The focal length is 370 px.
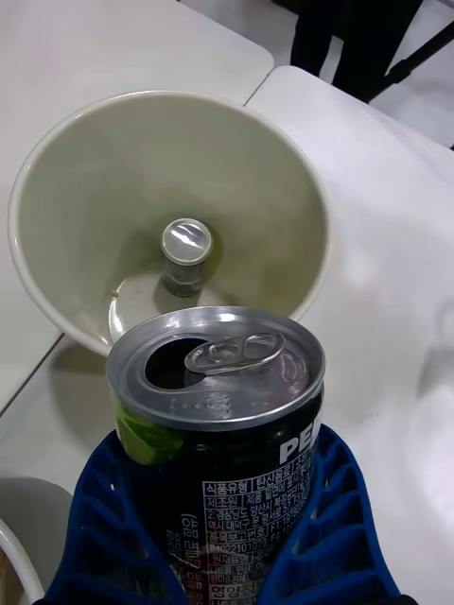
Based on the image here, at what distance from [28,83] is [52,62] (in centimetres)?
5.5

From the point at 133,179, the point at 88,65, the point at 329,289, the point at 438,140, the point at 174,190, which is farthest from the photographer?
the point at 438,140

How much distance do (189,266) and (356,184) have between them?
34.5 cm

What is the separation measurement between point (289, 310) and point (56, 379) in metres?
0.29

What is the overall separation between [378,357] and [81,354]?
362mm

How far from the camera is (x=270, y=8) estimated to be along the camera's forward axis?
191.3 centimetres

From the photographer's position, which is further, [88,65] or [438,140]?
[438,140]

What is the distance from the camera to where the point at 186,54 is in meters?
0.61

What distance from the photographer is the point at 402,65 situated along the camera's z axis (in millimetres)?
1093

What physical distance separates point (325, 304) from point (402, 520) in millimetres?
260

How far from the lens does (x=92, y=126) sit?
26.5cm

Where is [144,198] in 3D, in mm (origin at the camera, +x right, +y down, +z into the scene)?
(-79, -103, 359)

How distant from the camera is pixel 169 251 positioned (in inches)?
13.76

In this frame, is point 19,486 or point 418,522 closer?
point 19,486

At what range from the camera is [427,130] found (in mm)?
1718

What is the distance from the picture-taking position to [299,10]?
1.90 meters

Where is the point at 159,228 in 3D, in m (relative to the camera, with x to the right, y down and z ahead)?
(-0.073, -0.084, 0.407)

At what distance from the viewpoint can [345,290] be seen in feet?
1.63

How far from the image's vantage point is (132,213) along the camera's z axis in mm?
369

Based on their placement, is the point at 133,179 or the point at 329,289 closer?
the point at 133,179

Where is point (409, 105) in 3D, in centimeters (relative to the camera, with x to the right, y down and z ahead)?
(87.9, -95.5, 176.3)

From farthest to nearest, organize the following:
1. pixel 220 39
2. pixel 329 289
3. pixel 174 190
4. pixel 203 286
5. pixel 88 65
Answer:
pixel 220 39, pixel 88 65, pixel 329 289, pixel 203 286, pixel 174 190

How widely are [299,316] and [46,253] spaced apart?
17.5cm
